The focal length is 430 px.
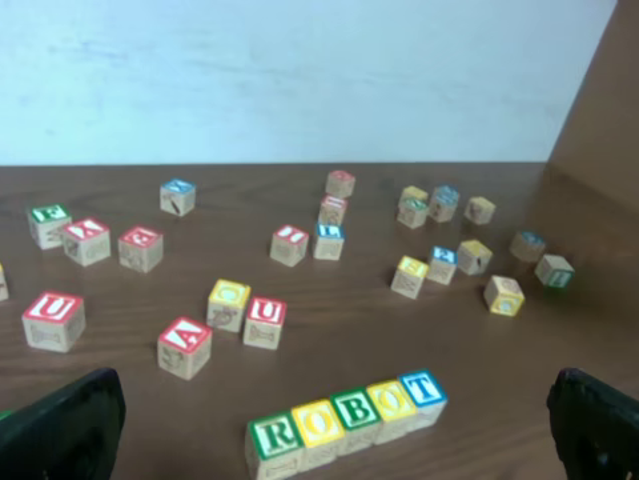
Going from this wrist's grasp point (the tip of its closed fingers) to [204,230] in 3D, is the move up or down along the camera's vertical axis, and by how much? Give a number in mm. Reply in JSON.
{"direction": "up", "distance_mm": 45}

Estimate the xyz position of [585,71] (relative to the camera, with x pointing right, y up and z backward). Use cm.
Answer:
(57.5, 36.5, -91.2)

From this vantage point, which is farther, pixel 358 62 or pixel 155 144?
pixel 358 62

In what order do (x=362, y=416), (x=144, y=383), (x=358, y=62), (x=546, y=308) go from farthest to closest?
(x=358, y=62) > (x=546, y=308) > (x=144, y=383) > (x=362, y=416)

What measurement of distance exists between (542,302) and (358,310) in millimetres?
247

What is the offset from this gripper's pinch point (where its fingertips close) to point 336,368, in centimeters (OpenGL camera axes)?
(1.2, -7.6, -27.6)

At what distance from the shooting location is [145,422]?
11.74 inches

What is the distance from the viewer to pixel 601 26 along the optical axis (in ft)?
2.816

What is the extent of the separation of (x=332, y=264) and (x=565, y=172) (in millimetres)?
777

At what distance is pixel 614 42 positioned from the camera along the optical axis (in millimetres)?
888

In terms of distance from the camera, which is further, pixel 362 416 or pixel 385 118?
pixel 385 118

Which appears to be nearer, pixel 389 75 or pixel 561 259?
pixel 561 259

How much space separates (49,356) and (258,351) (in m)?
0.156

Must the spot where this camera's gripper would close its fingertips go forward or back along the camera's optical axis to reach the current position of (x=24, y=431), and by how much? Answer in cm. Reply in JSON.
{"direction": "back", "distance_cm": 2.5}

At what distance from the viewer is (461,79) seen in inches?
30.53

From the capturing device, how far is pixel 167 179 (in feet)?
1.925

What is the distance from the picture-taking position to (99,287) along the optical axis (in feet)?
1.298

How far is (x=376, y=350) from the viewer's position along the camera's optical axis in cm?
39.8

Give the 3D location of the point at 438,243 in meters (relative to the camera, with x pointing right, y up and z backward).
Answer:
(0.164, -0.005, -0.591)

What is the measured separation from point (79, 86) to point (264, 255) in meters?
0.308

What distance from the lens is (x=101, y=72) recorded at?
1.737 ft

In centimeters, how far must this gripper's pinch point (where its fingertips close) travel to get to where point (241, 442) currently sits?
23.7

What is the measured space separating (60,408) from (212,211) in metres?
0.475

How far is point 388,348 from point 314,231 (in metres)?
0.161

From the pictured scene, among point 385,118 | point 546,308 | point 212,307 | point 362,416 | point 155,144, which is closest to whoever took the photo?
point 362,416

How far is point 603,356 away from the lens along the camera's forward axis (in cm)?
45.4

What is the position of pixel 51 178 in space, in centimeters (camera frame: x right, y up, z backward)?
(-32.5, 7.5, -53.2)
